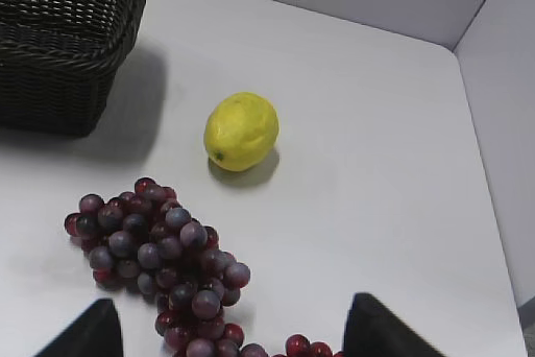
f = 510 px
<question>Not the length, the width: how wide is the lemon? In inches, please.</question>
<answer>2.2 inches</answer>
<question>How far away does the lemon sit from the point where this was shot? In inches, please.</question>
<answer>16.0 inches</answer>
